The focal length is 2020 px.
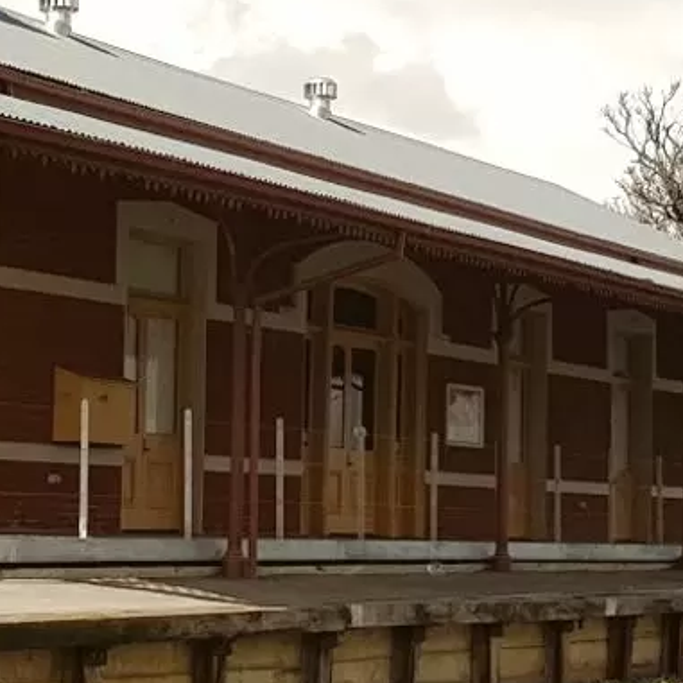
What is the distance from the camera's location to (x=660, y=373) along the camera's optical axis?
25094 millimetres

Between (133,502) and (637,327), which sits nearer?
(133,502)

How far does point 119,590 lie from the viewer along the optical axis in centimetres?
1293

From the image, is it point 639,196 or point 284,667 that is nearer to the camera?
point 284,667

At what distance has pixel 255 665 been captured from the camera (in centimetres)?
1222

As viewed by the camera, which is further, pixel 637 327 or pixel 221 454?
pixel 637 327

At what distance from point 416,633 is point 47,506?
326 centimetres

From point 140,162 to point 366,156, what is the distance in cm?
964

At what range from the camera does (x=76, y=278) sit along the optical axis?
625 inches

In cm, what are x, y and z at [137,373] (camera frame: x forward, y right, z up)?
(1678, -170, -27)

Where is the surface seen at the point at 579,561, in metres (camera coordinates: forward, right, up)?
(21.28, 2.50, -2.31)

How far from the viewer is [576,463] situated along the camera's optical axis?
2283 cm

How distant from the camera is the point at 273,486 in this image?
1761 centimetres

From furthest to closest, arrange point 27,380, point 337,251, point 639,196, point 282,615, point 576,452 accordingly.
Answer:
point 639,196 > point 576,452 > point 337,251 > point 27,380 > point 282,615

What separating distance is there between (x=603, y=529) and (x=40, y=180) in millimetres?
9946

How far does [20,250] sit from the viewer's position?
15.3 meters

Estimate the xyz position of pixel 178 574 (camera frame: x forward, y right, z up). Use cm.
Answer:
(1493, -121, -173)

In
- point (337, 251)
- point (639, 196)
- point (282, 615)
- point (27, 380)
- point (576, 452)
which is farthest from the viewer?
point (639, 196)

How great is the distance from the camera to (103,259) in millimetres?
16202

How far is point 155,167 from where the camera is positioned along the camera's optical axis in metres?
12.2

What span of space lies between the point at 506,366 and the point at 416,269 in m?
2.54

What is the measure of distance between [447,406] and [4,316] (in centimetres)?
678

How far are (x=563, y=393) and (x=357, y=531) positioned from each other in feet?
16.5
